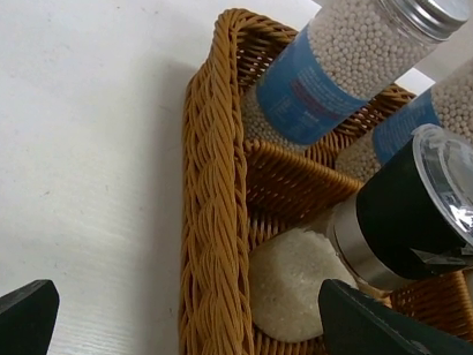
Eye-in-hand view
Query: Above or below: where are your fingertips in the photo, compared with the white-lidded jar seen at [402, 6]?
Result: The fingertips appear below the white-lidded jar seen at [402, 6] in the photo.
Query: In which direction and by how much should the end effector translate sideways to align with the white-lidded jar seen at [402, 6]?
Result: Maybe 10.1 cm to the right.
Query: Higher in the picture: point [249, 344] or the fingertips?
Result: In the picture, the fingertips appear higher than point [249, 344].
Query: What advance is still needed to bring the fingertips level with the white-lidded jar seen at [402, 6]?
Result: 13.9 cm forward.
